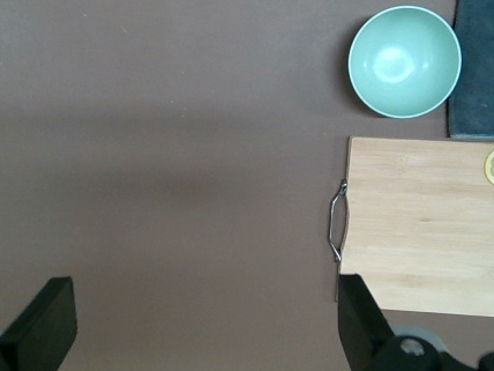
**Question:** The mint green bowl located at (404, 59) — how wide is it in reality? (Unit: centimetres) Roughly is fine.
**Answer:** 13

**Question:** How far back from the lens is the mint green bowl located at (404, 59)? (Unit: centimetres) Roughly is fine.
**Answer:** 57

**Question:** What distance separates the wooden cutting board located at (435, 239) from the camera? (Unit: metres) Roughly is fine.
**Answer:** 0.59

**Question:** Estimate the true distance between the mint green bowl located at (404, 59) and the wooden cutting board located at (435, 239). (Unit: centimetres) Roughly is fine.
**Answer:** 24

